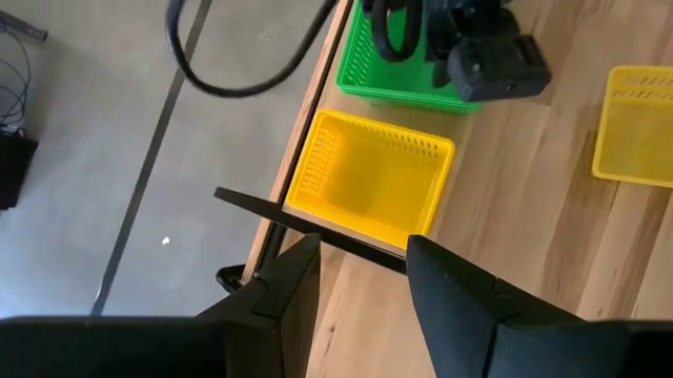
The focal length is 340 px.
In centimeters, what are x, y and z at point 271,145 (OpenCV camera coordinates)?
(-30.5, -21.3, 154.2)

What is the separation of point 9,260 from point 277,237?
254.3 cm

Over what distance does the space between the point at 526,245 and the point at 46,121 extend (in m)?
2.775

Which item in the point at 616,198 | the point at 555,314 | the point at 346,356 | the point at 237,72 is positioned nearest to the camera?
the point at 555,314

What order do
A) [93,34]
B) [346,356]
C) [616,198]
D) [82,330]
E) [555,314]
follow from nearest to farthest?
[82,330] → [555,314] → [616,198] → [346,356] → [93,34]

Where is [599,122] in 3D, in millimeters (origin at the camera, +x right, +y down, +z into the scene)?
(278, -75, 360)

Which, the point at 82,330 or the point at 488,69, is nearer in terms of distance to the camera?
the point at 82,330

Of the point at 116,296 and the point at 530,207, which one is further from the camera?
the point at 116,296

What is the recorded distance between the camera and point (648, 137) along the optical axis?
36.4 cm

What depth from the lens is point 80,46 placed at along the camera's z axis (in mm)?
2135

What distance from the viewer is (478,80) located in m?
0.212

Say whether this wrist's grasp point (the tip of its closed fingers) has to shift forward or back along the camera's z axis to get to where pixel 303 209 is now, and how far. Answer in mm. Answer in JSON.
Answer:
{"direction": "forward", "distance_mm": 275}

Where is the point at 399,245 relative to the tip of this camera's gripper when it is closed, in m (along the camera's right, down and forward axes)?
(0.056, 0.040, 0.270)

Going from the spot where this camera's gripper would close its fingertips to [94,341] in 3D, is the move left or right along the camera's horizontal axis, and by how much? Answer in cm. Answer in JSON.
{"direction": "left", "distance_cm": 3.5}

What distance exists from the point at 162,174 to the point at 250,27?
86.8 centimetres

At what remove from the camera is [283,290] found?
0.068 m

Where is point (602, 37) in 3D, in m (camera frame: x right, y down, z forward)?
(0.307, -0.182, 0.393)

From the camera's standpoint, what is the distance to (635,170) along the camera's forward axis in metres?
0.364

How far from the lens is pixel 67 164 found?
2.020 meters

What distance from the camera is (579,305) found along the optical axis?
365mm

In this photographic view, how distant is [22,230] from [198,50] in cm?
159.1

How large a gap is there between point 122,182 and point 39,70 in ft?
3.890

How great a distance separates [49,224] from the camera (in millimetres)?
2004

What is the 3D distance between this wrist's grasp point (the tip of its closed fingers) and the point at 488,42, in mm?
184

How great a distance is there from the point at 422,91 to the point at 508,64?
23.6cm

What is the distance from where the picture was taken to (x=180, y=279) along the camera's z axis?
1618mm
